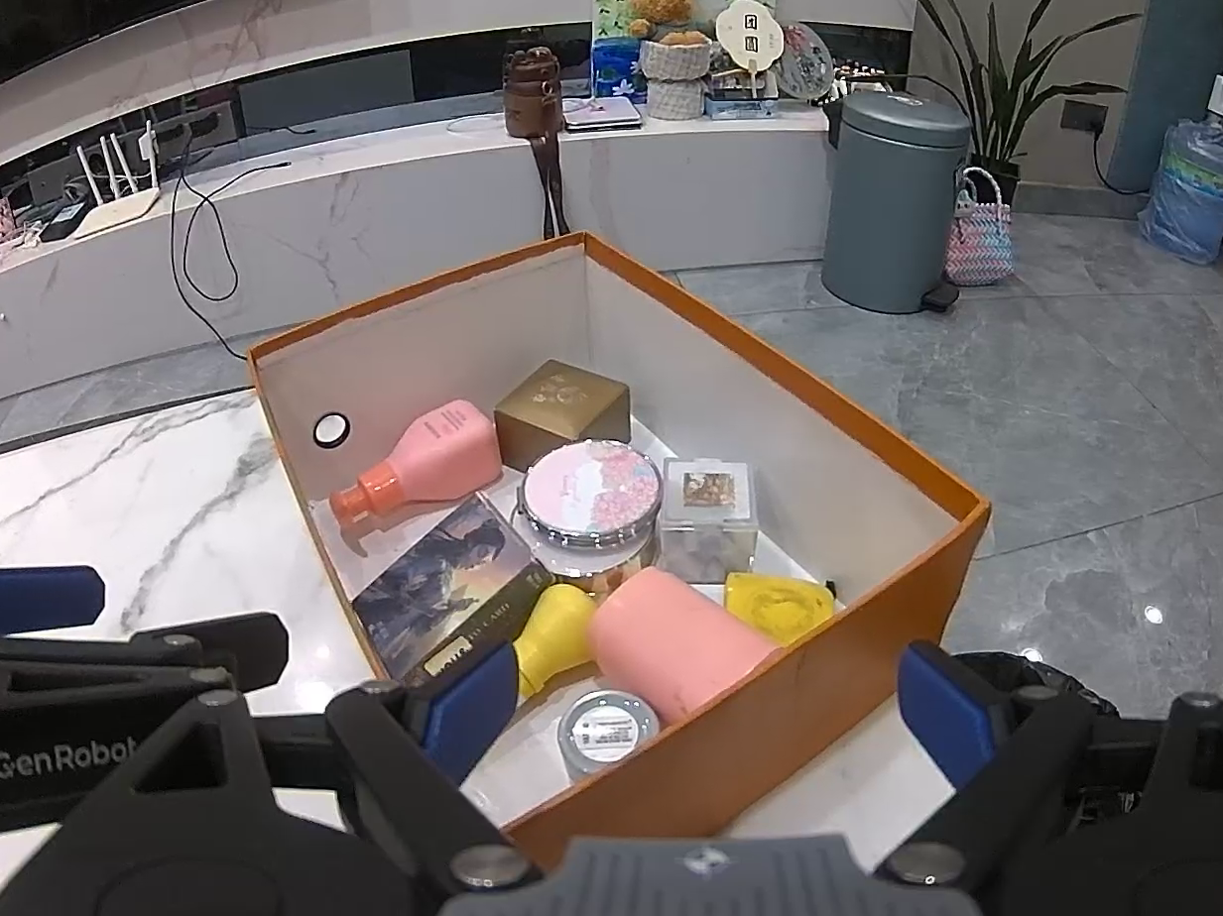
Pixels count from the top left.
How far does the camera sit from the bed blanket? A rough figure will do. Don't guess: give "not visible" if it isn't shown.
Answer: not visible
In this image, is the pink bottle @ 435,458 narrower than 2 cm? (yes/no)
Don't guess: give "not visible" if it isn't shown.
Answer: no
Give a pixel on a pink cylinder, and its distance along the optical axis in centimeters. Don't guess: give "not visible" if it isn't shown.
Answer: 678,646, 29 cm
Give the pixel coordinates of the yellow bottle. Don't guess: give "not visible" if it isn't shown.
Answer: 556,629
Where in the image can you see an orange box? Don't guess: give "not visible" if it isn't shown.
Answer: 802,711
